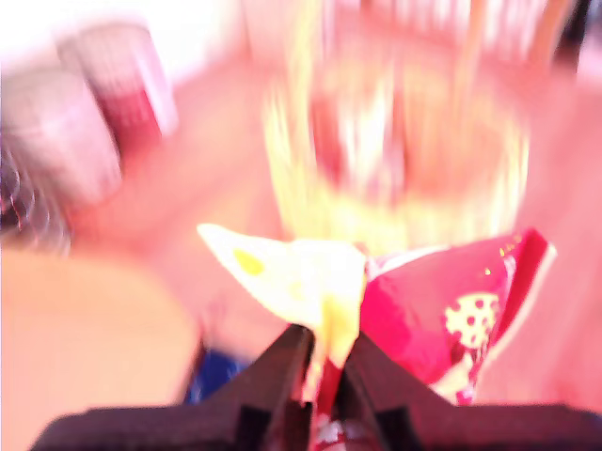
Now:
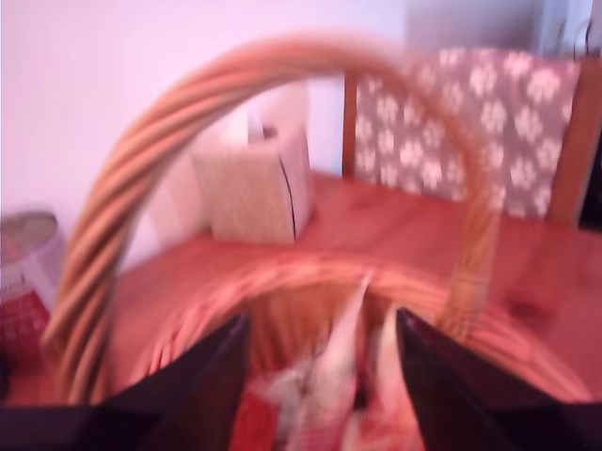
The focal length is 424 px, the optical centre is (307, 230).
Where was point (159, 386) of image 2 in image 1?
on the gripper
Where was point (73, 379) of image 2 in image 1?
moved
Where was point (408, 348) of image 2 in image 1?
on the gripper
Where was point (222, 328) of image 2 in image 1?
on the gripper
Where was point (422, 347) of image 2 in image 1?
on the gripper
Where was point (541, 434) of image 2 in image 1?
on the gripper
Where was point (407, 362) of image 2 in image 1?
on the gripper
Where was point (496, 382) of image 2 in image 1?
on the gripper
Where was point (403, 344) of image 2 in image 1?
on the gripper
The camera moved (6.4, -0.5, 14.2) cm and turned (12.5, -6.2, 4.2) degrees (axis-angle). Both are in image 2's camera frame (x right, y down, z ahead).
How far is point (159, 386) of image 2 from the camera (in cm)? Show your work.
Same point in image 1: it moves with the camera, so can't triangulate
Depth ≈ 8.7 cm
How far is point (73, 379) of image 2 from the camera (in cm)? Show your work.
Same point in image 1: it moved, so can't triangulate
Depth ≈ 12.1 cm
